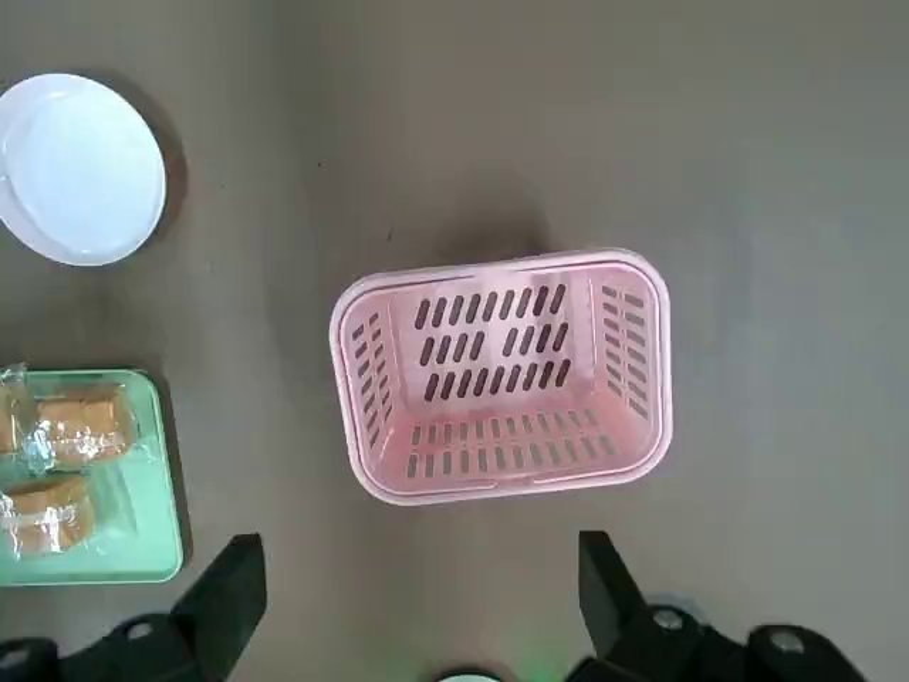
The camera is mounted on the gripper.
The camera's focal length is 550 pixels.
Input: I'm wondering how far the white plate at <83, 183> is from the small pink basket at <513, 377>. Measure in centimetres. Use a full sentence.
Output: Measured point to point, the small pink basket at <513, 377> and the white plate at <83, 183> are 49.6 cm apart.
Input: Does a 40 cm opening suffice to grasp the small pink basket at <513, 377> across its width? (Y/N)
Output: Y
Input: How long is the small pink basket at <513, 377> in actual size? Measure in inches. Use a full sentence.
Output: A ruler laid along the small pink basket at <513, 377> would read about 10.9 in.
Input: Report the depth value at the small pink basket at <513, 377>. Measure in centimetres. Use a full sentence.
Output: The z-distance from the camera to the small pink basket at <513, 377> is 61.2 cm.
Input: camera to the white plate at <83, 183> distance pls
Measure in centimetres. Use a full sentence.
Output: From the lens, the white plate at <83, 183> is about 56.5 cm away.
